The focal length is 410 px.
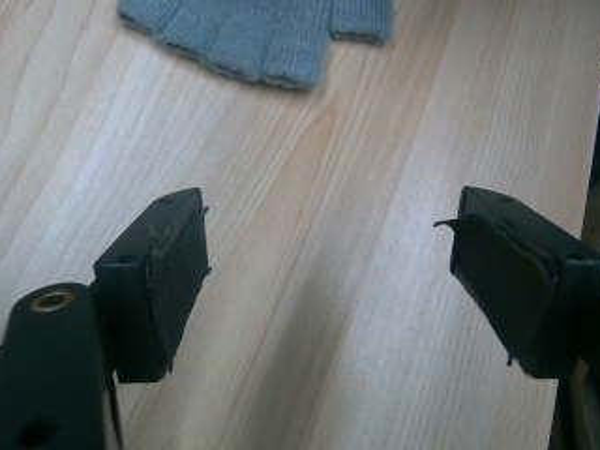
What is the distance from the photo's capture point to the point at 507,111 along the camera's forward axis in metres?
0.188

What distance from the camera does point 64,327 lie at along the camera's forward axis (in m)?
0.065

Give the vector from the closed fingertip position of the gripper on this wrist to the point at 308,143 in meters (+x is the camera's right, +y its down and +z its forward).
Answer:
(-0.002, -0.030, 0.064)

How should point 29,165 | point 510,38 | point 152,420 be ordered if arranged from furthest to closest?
point 510,38 → point 29,165 → point 152,420

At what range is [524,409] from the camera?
149 mm

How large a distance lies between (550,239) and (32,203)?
16.4 centimetres

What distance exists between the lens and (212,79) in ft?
0.574

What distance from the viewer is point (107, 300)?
7.3cm

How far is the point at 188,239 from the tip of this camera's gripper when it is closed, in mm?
36

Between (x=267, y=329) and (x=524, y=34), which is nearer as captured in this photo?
(x=267, y=329)

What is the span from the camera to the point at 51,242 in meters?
0.147

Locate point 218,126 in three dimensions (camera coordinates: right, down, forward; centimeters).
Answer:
(-3.4, -4.1, 16.9)

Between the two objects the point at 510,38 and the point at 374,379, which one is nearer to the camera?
the point at 374,379

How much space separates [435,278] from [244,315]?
2.98 inches

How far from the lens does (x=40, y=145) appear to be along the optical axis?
157 millimetres

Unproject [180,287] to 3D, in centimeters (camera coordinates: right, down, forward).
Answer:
(-2.5, 1.3, 8.6)

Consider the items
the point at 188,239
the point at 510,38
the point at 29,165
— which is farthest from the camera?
the point at 510,38

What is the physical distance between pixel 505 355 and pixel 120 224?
0.504 ft

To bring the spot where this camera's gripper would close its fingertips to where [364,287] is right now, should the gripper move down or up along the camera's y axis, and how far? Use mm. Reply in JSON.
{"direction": "down", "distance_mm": 29}

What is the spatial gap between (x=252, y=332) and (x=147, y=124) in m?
0.093

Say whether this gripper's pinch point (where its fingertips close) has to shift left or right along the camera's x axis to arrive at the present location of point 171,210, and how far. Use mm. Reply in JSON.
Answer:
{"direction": "left", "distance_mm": 35}

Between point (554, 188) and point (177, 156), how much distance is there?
6.42 inches

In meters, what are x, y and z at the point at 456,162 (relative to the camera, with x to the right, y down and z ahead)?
(0.068, -0.027, 0.177)

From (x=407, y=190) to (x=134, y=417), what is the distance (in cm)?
13.1

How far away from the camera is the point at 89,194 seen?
0.154 metres

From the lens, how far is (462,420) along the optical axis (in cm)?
14.5
